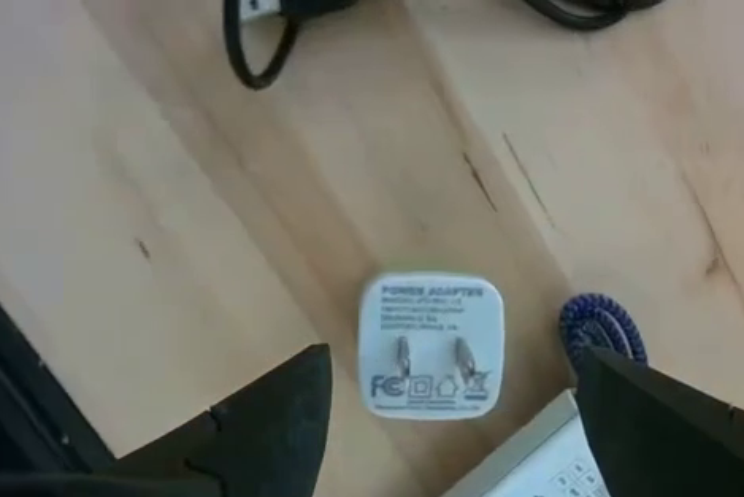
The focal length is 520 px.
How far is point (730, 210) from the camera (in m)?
0.15
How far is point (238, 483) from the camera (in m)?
0.06
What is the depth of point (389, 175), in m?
0.14
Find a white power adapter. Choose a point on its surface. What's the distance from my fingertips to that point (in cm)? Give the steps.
Where the fingertips would meet: pixel (467, 374), depth ≈ 10.9 cm
White power adapter: pixel (432, 345), depth ≈ 13.9 cm
Ahead = object depth − fingertip depth = 13.9 − 10.9 = 3.0 cm
Right of the fingertips ≈ -0.6 cm
Down from the fingertips ≈ -0.3 cm
Straight-line distance = √(ahead² + right² + down²) = √(3.0² + (-0.6)² + (-0.3)²) = 3.1 cm
